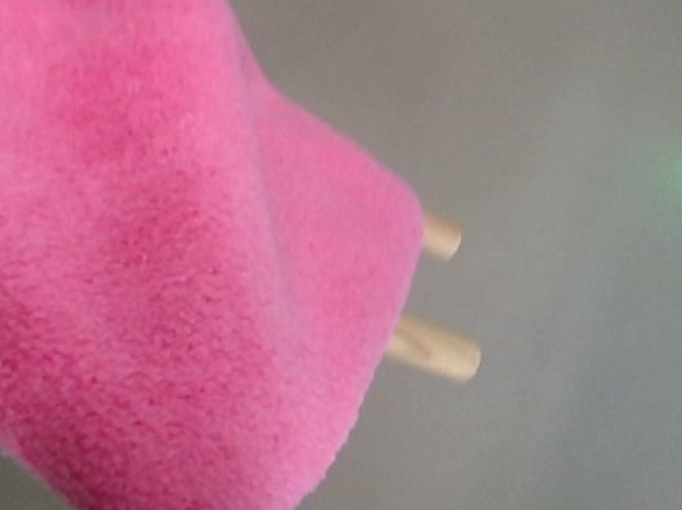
From the look of it, the surface at (484, 473) is 17.6 inches from the camera.
From the look of it, the rods at (439, 347) are 10.1 inches from the camera.
From the look of it, the surface at (395, 434) is 16.2 inches from the camera.
From the look of it, the towel at (56, 213) is 5.4 inches from the camera.
